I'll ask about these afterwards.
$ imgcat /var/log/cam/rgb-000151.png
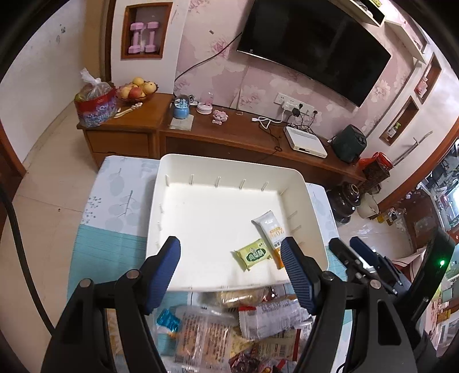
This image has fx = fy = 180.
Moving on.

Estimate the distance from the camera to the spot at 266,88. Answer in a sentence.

The spot at 266,88 sits 111.5 centimeters from the camera.

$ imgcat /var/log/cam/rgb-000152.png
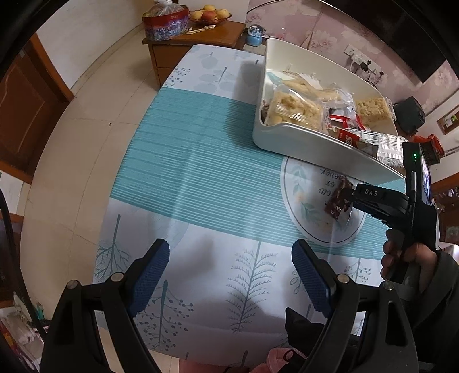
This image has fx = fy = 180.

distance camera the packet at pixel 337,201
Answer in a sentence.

Looking through the camera, the packet at pixel 337,201 is about 26.6 centimeters away.

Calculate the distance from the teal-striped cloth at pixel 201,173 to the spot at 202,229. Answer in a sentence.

A string stretched from the teal-striped cloth at pixel 201,173 to the spot at 202,229 would measure 8.1 centimeters.

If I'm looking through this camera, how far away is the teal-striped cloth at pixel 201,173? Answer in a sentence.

The z-distance from the camera to the teal-striped cloth at pixel 201,173 is 25.7 centimeters.

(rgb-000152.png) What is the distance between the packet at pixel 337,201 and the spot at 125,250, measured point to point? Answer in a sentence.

The actual distance between the packet at pixel 337,201 and the spot at 125,250 is close to 34.7 centimeters.

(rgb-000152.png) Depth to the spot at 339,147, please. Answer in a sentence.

The spot at 339,147 sits 20.6 centimeters from the camera.

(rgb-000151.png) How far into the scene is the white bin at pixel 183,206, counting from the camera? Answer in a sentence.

By my estimate, the white bin at pixel 183,206 is 36.9 centimeters from the camera.

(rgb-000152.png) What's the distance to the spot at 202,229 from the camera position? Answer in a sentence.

The distance between the lens and the spot at 202,229 is 23.4 centimeters.

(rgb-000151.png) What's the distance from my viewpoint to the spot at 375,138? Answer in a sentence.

The image puts the spot at 375,138 at a depth of 130.0 centimeters.

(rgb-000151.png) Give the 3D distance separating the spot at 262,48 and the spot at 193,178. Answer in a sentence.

The direct distance between the spot at 262,48 and the spot at 193,178 works out to 97.4 centimeters.

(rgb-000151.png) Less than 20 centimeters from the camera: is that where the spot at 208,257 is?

No.

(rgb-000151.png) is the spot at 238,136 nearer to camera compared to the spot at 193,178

No.

